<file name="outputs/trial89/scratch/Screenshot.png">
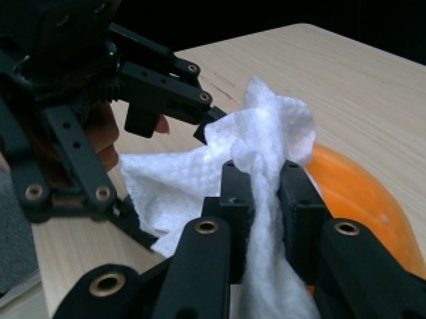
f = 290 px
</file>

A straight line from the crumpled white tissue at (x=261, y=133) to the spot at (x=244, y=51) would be 476 mm long.
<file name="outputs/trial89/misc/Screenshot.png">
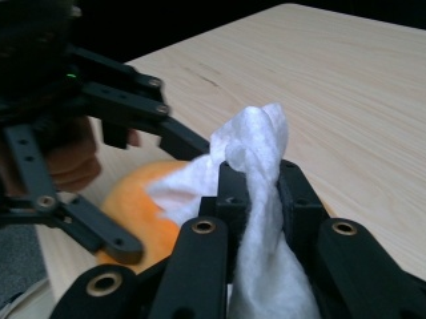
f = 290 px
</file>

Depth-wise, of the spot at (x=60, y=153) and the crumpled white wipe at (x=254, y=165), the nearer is the crumpled white wipe at (x=254, y=165).
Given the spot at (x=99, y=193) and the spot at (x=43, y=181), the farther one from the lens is the spot at (x=99, y=193).
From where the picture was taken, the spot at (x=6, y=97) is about 149 mm away.
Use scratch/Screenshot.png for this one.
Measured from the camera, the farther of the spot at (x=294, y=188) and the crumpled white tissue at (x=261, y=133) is the crumpled white tissue at (x=261, y=133).
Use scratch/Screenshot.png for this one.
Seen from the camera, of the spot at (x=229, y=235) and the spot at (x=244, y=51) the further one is the spot at (x=244, y=51).
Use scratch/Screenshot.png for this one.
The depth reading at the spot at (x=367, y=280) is 50 mm.
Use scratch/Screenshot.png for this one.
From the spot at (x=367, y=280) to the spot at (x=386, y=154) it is 303 mm.
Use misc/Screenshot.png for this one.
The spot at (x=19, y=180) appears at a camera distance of 156 mm.
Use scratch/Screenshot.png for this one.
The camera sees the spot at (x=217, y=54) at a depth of 524 mm.
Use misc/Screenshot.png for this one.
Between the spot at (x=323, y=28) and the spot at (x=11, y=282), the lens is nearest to the spot at (x=323, y=28).
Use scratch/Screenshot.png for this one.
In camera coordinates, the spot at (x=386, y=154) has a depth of 305 mm.
